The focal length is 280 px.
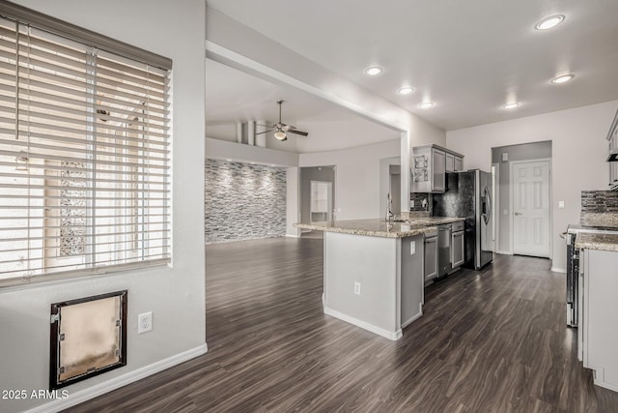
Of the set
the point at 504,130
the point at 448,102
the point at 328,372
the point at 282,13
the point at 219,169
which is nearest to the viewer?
the point at 328,372

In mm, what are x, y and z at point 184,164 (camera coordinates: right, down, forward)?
(-909, -304, 2076)

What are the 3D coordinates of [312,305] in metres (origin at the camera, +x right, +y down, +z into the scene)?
(0.04, 1.14, 3.28)

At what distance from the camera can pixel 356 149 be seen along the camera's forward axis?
8219 mm

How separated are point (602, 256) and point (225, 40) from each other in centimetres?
317

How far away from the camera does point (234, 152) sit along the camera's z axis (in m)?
7.81

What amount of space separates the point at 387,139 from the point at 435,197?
277 cm

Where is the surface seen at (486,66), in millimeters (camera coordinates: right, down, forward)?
(2025, -1600, 3240)

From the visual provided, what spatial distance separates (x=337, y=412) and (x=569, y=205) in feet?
17.2

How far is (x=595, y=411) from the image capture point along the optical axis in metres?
1.62

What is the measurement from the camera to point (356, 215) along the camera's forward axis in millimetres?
8289

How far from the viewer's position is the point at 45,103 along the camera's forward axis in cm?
160

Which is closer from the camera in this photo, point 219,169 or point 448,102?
point 448,102

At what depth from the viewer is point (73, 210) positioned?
5.81 ft

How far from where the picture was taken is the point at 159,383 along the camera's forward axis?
1.85 metres

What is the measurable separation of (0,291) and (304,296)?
2708mm

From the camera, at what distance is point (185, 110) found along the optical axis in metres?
2.07

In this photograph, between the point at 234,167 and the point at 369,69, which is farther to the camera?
the point at 234,167

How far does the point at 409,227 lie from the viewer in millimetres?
2861

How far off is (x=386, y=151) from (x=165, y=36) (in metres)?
6.37

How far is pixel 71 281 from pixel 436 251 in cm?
405

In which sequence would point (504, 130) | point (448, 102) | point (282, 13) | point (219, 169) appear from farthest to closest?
point (219, 169) → point (504, 130) → point (448, 102) → point (282, 13)
